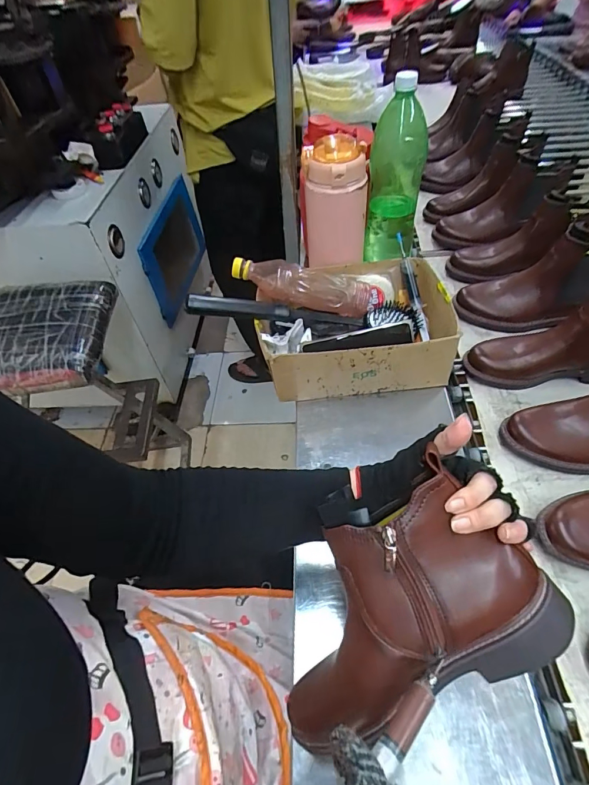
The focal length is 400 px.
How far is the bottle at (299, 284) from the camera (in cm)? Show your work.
Edge pixels: (231, 272), (385, 302)
Real size ≈ 25.0 cm
Size in the image = √((385 - 231)² + (302 - 272)²) = 157 px
Distance = focal length × real size / size in the image = 400 × 25.0 / 157 = 63.7 cm
